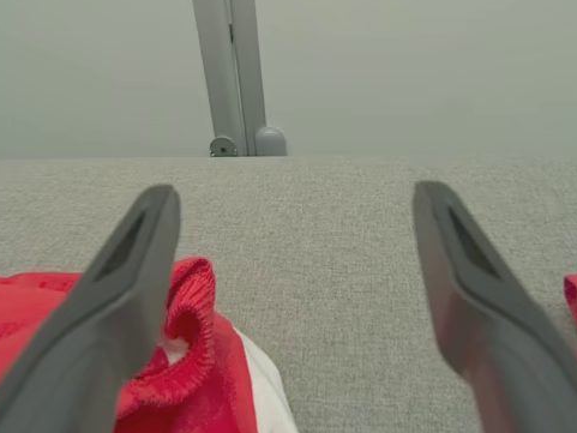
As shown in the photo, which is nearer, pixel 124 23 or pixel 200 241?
pixel 200 241

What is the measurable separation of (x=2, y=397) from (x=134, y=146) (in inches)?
29.49

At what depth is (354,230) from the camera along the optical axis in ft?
1.17

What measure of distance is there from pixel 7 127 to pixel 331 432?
0.71 m

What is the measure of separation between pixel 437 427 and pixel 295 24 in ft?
1.76

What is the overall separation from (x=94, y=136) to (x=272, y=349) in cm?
59.1

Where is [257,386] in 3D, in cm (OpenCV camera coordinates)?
(-1.2, 6.5, 23.5)

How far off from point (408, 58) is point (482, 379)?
65.0 cm

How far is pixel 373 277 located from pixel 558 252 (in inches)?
4.08

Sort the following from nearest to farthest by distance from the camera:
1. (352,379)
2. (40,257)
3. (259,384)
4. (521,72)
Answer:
(259,384) < (352,379) < (40,257) < (521,72)

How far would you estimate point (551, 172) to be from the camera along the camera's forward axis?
16.08 inches

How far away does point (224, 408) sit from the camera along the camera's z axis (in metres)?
0.23

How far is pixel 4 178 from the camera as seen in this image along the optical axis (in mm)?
449

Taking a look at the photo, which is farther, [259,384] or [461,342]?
[259,384]

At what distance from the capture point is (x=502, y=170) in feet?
1.36

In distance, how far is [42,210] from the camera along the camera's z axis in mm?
396

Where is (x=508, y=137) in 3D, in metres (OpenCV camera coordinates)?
(0.266, -0.096, 0.721)

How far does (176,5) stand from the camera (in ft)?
2.20

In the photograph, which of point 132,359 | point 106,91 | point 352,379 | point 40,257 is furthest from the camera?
point 106,91

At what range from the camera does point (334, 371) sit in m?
0.27

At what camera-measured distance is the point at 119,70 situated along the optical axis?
2.384 feet

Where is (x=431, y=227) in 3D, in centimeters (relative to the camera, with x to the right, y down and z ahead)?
(2.3, 0.2, 9.8)

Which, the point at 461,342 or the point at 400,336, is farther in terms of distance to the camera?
the point at 400,336
